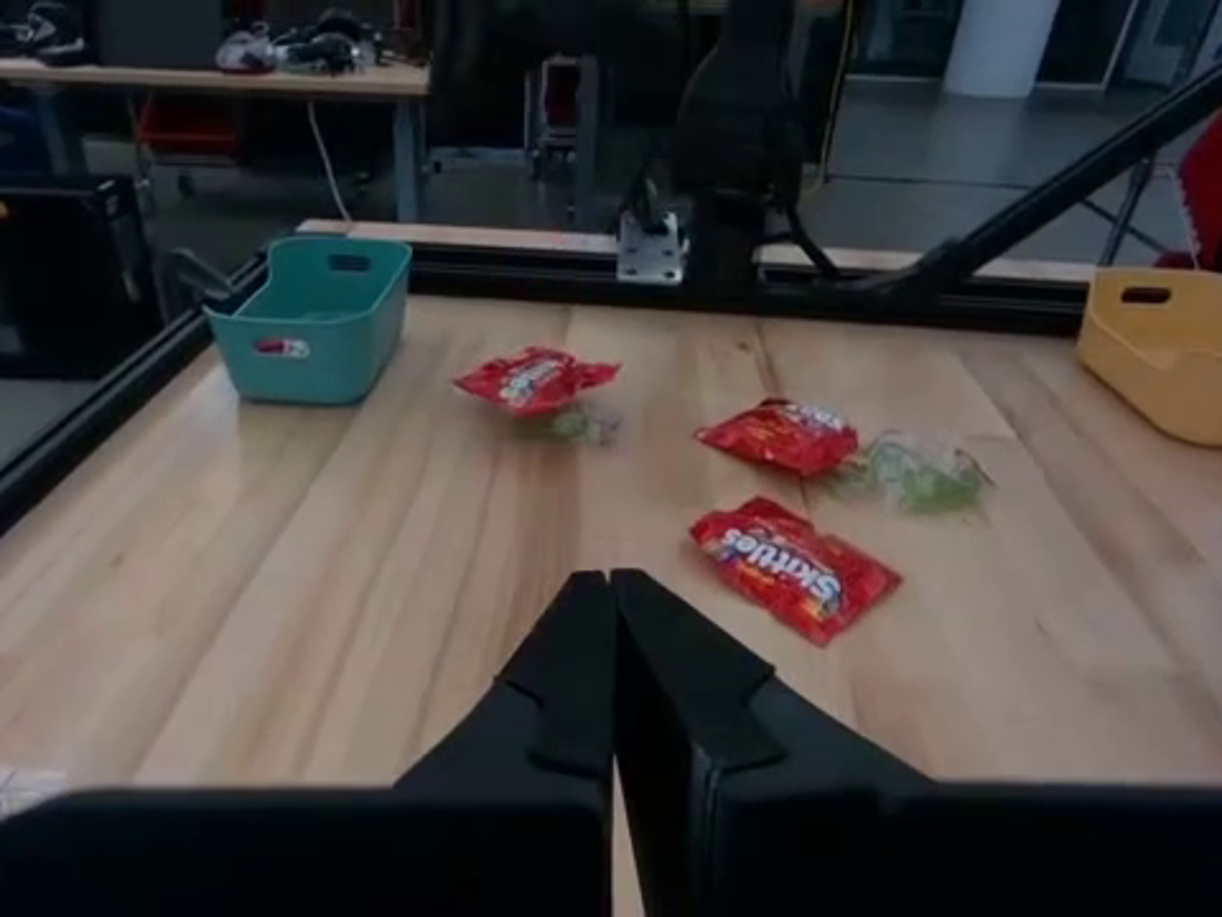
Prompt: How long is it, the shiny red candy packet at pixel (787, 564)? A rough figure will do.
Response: 3 inches

